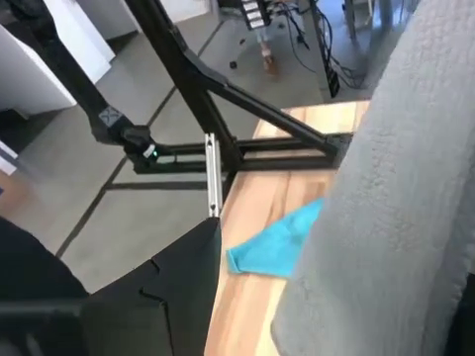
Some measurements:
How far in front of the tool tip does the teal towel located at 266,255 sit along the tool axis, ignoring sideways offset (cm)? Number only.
32.1
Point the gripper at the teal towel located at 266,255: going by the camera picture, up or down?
down
